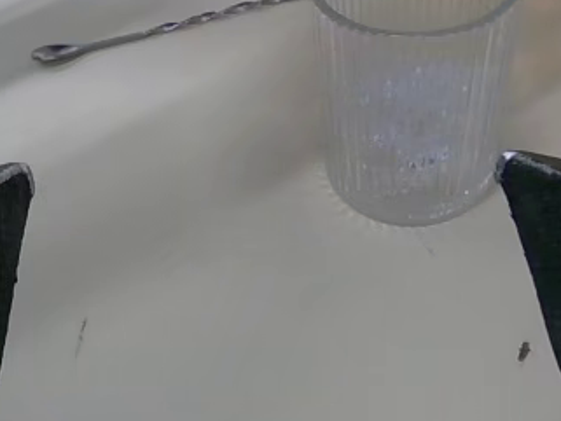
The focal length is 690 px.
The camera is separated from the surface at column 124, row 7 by 379 millimetres.
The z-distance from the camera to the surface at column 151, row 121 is 321 millimetres.
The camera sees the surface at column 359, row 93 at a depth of 229 millimetres.
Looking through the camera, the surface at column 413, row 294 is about 257 millimetres away.
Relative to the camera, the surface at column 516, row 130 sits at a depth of 299 millimetres.
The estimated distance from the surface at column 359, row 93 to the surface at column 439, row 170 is 41 millimetres.
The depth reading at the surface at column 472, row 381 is 235 millimetres.
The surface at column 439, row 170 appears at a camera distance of 246 millimetres.
